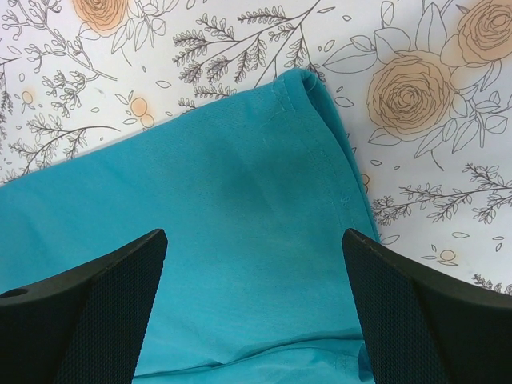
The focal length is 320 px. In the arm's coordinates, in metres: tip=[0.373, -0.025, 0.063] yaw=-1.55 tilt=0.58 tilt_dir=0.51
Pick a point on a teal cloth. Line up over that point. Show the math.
Teal cloth: at (248, 180)
Spot straight below the gripper: (278, 199)
Gap right in the picture ≈ -0.019 m
Gap up in the picture ≈ 0.010 m
Picture right, in the arm's axes = (cos(yaw), sin(yaw)) = (cos(-1.55), sin(-1.55)) = (0.021, -1.000)
Picture up, in the arm's axes = (-sin(yaw), cos(yaw)) = (1.000, 0.021)
Move = gap right * picture right + gap up * picture up = -0.019 * (0.021, -1.000) + 0.010 * (1.000, 0.021) = (0.010, 0.019) m
New position = tip + move = (0.373, -0.025) + (0.010, 0.019) = (0.383, -0.006) m
Distance to move = sqrt(0.010^2 + 0.019^2) = 0.021 m
Lined up before moving (within 0.02 m)? 0.021 >= 0.02, so no
